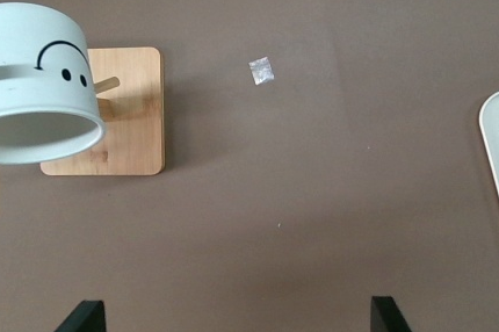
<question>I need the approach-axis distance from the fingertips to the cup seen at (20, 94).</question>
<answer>approximately 118 mm</answer>
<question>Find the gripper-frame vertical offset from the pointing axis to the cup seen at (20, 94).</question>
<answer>up: 79 mm</answer>
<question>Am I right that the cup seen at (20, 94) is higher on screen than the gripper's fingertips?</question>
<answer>yes</answer>
